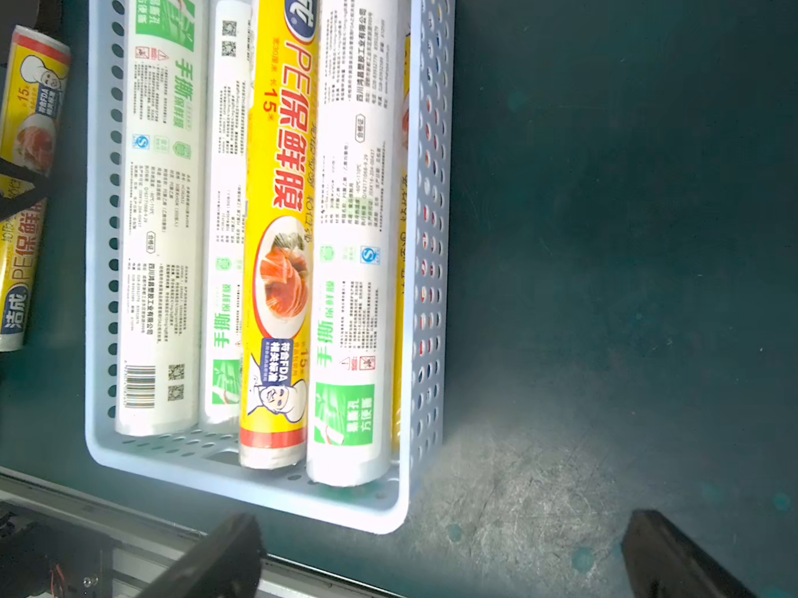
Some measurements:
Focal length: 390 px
[INFO] end effector to the basket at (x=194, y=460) axial: 131 mm
[INFO] sideways alignment to the basket: Left 161 mm
